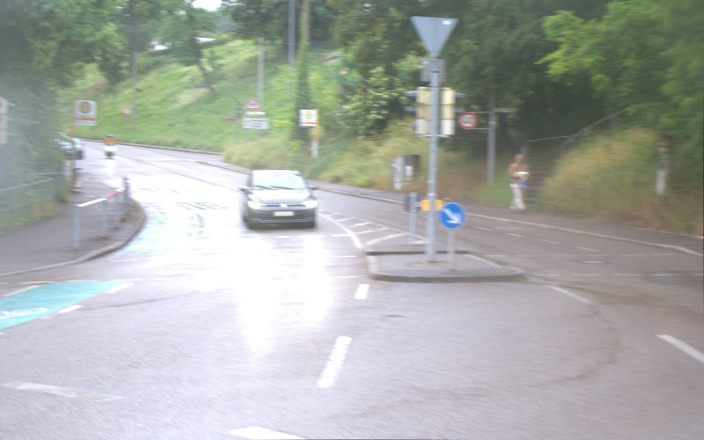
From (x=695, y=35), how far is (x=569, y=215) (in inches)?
347

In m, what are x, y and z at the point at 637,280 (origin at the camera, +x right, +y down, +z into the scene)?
(4.44, 0.99, 19.34)

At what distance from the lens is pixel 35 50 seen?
1243 inches

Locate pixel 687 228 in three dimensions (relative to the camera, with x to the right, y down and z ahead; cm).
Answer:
(814, 32, 3024)

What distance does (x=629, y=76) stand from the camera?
3245 centimetres

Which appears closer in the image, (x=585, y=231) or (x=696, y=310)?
(x=696, y=310)

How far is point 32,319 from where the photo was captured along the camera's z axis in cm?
1472

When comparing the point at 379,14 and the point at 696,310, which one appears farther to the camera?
the point at 379,14

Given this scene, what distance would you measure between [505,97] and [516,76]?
3.56 m

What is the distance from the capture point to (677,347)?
39.3ft

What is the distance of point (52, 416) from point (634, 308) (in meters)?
8.40

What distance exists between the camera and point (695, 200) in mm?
31302

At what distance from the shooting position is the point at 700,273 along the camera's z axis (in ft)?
67.9

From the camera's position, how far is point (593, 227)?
30.5 meters

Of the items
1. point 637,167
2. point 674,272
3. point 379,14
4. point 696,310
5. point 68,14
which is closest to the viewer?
point 696,310

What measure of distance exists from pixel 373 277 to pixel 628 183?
1716 centimetres

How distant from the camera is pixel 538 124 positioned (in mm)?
45423

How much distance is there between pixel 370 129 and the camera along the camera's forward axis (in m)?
64.9

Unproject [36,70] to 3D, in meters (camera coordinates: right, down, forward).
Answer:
(-7.94, -3.64, 31.82)

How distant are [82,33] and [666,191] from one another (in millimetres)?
18239

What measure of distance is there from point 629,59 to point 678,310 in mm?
17900

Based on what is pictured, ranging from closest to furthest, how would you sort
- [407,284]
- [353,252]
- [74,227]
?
[407,284] → [353,252] → [74,227]

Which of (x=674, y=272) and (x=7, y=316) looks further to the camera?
(x=674, y=272)
